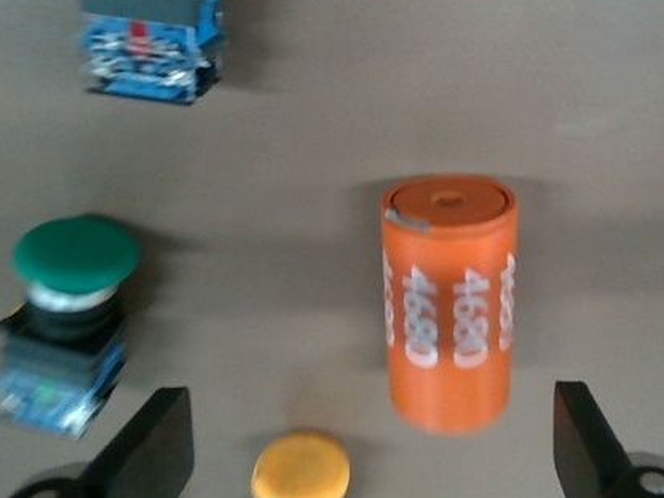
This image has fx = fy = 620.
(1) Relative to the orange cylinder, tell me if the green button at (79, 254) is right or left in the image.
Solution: left
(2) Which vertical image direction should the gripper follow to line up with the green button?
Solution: up
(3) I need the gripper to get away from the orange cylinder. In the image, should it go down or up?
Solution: down
